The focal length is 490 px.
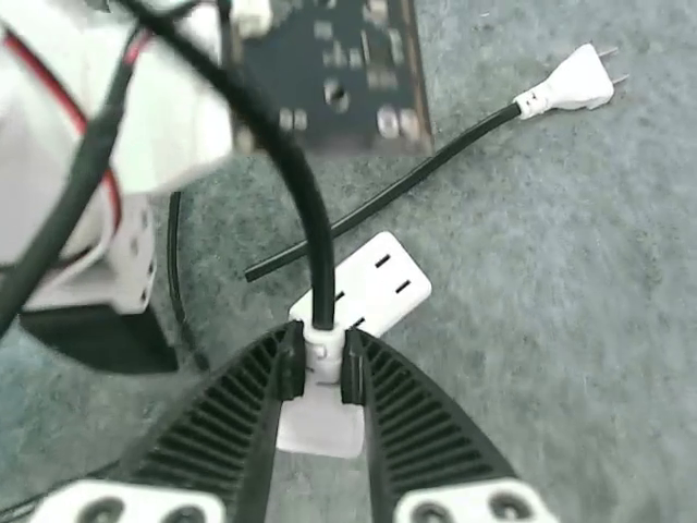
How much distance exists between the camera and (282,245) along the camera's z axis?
0.675ft

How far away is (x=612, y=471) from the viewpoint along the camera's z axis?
0.204 metres

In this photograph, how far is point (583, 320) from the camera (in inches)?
8.18

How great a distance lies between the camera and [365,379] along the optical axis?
110 mm

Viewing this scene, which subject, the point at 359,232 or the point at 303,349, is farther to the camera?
the point at 359,232

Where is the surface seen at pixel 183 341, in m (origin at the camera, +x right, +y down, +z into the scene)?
(-0.065, 0.034, 0.201)

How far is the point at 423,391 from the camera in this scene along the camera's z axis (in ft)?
0.339

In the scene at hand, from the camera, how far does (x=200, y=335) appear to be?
0.663 feet

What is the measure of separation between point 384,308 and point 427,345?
0.033 metres

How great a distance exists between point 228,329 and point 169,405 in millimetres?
38

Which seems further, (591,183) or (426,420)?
(591,183)

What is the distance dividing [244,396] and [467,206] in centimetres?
14.0

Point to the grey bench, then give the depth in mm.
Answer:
(566,328), 207 mm

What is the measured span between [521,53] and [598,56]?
34 mm

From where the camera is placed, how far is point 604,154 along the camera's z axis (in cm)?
21.3

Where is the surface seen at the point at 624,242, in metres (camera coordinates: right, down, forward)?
(0.119, -0.006, 0.211)

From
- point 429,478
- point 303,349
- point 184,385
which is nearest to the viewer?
point 429,478

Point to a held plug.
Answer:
(323, 351)

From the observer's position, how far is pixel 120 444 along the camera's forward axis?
19.8cm
